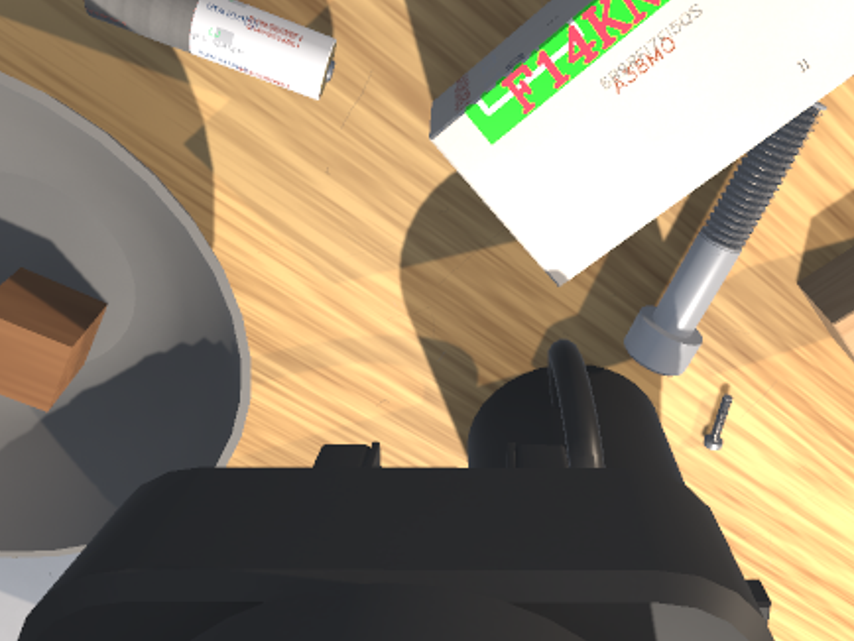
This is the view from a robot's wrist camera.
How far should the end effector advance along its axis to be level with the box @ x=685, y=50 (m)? 0.070 metres
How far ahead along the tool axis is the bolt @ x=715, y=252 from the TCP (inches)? 4.2 inches
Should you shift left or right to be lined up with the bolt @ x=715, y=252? right
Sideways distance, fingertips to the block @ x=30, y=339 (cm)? left 13.5 centimetres
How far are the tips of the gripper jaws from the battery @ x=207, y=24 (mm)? 140 millimetres
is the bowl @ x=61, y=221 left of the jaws yes
